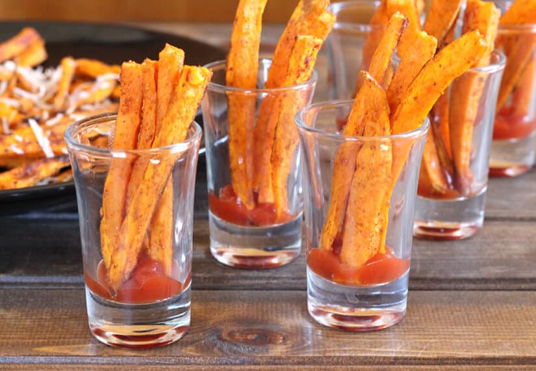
Do you know how wide the baked sweet potato fry at (156, 171) is (millimetres)? No need to be exact. Just the number.
Answer: 8
How broad is the clear glass shot glass at (160, 239) (millimetres)? No need to be exact. Just the number.
Answer: 38
Next: overall length of the glass rim at (110, 151). Answer in millimetres. No need to be exact. Just the number.
Answer: 45
Give the true size of the baked sweet potato fry at (156, 171) along its longest axis. Answer in millimetres. No need to be exact. Just the number.
Answer: 78
